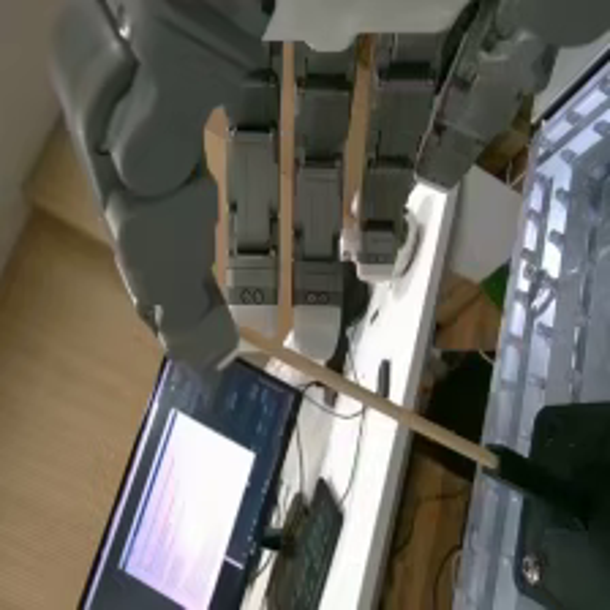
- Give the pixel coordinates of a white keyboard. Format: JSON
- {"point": null}
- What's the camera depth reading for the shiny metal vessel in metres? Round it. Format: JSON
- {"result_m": null}
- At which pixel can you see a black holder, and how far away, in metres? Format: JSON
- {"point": [565, 450], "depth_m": 0.18}
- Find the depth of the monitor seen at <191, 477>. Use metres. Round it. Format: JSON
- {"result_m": 0.83}
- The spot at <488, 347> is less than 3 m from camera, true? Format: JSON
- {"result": true}
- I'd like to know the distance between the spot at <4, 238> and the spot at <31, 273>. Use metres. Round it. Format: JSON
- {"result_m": 0.21}
